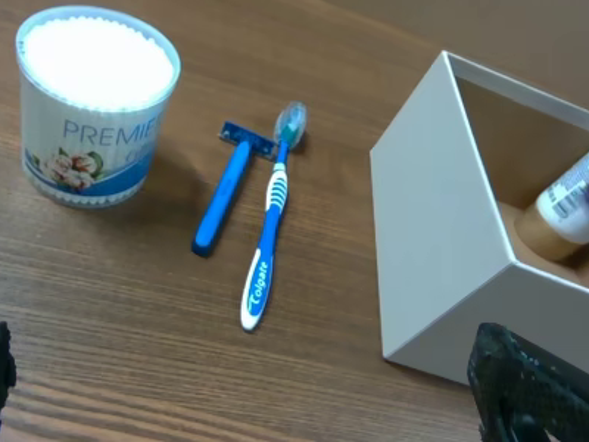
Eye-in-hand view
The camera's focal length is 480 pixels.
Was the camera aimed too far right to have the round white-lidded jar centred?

yes

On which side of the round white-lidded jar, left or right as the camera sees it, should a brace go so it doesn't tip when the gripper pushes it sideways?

left

